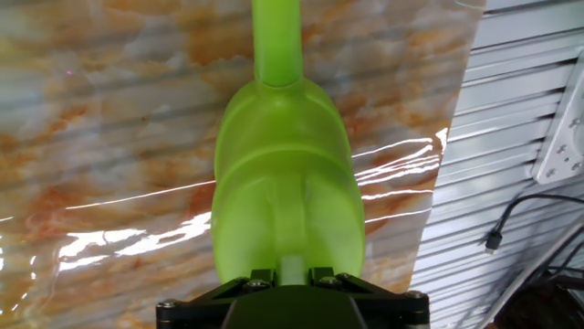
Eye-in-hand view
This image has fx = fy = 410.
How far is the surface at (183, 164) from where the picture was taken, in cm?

Approximately 43.7 cm.

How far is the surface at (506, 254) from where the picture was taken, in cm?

Approximately 78.6 cm.

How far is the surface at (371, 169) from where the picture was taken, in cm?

Approximately 52.6 cm.

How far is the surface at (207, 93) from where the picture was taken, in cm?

Approximately 39.4 cm.

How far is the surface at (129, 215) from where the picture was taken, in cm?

Approximately 45.8 cm.

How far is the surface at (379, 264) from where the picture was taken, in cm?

Approximately 67.0 cm.

